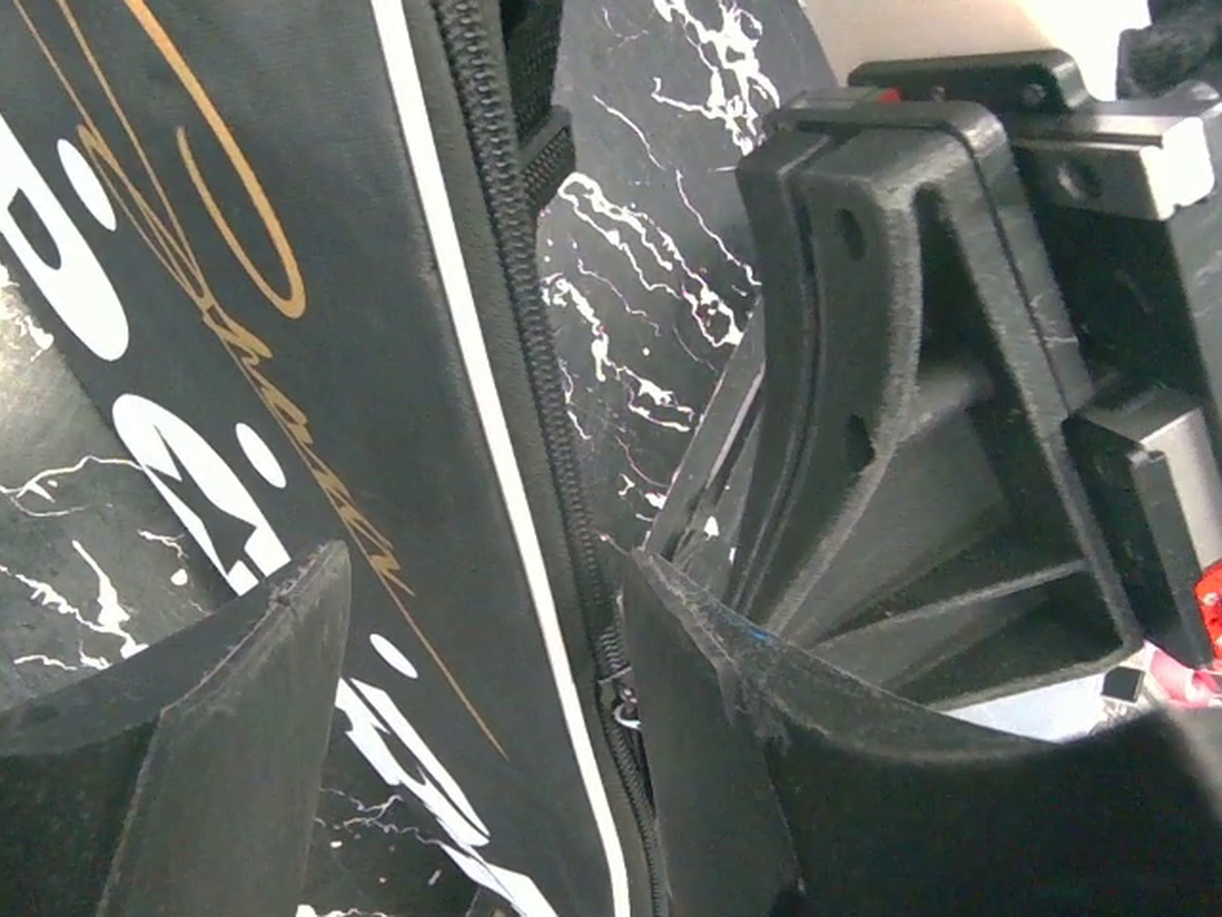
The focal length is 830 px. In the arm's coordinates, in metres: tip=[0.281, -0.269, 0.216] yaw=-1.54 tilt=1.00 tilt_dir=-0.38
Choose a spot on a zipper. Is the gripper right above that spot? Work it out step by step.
Zipper: at (472, 56)
Where the gripper would land: (482, 564)
Offset right in the image ≈ -0.025 m
Offset up in the image ≈ 0.070 m
Image right, in the arm's axes = (cos(yaw), sin(yaw)) = (cos(-1.54), sin(-1.54)) = (0.031, -1.000)
Image up, in the arm's axes = (-sin(yaw), cos(yaw)) = (1.000, 0.031)
Move = offset right · image right + offset up · image up = -0.025 · (0.031, -1.000) + 0.070 · (1.000, 0.031) = (0.069, 0.027) m
New position = tip + move = (0.281, -0.269) + (0.069, 0.027) = (0.350, -0.242) m
Distance to move = √(0.069² + 0.027²) = 0.074 m
Lined up (within 0.02 m)? 0.074 ≥ 0.02, so no
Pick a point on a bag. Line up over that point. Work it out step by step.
Bag: at (249, 172)
Where the gripper would land: (482, 564)
Offset right in the image ≈ -0.041 m
Offset up in the image ≈ 0.065 m
Image right, in the arm's axes = (cos(yaw), sin(yaw)) = (cos(-1.54), sin(-1.54)) = (0.031, -1.000)
Image up, in the arm's axes = (-sin(yaw), cos(yaw)) = (1.000, 0.031)
Move = offset right · image right + offset up · image up = -0.041 · (0.031, -1.000) + 0.065 · (1.000, 0.031) = (0.064, 0.043) m
New position = tip + move = (0.281, -0.269) + (0.064, 0.043) = (0.345, -0.226) m
Distance to move = √(0.064² + 0.043²) = 0.077 m
Already lined up (within 0.02 m)? 0.077 ≥ 0.02, so no
